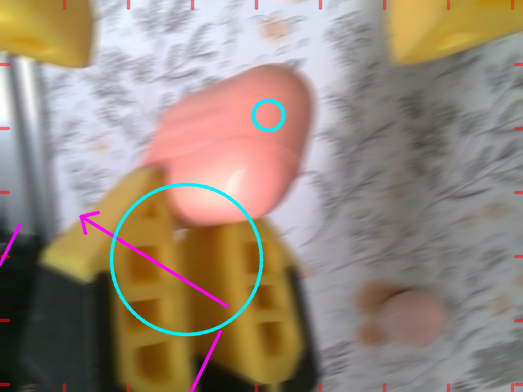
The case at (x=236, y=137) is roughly forty-one millimetres across.
